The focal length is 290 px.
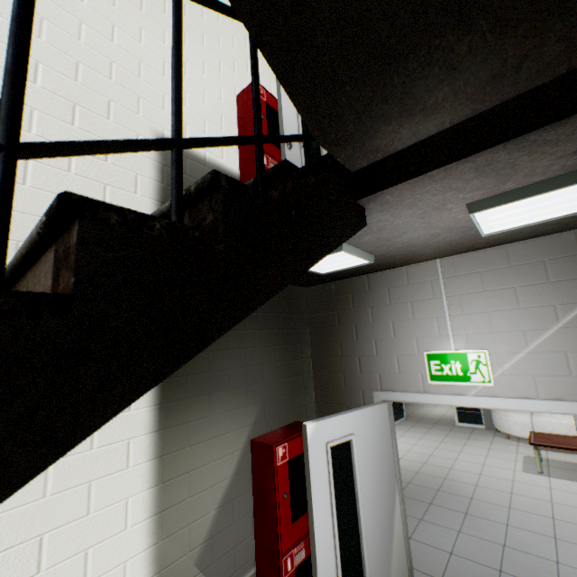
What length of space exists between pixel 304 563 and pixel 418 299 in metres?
2.44

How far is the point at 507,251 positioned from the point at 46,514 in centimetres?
341

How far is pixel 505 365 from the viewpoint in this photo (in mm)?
2232

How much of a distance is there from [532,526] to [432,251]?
444 centimetres

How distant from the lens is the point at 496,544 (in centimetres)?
366

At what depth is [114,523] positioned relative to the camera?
1.68 metres

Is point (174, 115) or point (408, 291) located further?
point (408, 291)

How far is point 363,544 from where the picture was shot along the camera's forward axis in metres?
2.26

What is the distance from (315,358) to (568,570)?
3647 millimetres

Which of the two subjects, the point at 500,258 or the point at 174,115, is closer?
the point at 174,115

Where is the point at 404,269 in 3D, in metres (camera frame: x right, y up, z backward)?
(1.12, 0.19, -2.80)

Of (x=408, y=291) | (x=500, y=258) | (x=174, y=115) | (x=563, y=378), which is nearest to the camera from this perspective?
(x=174, y=115)

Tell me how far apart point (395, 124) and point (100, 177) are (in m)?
1.88

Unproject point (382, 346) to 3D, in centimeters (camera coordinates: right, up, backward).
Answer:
(94, -58, -286)

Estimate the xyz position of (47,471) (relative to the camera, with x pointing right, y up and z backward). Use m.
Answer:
(-1.26, -0.96, -1.50)

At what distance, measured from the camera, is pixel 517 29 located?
79cm

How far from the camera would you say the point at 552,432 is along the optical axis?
639 centimetres

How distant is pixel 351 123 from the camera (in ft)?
3.61

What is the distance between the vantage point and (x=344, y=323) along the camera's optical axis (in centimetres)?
316

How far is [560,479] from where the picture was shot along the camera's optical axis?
5.10m

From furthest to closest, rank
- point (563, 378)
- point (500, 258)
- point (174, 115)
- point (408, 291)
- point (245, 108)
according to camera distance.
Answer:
point (245, 108), point (408, 291), point (500, 258), point (563, 378), point (174, 115)

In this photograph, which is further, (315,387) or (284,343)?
(315,387)

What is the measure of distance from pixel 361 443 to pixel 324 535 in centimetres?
70
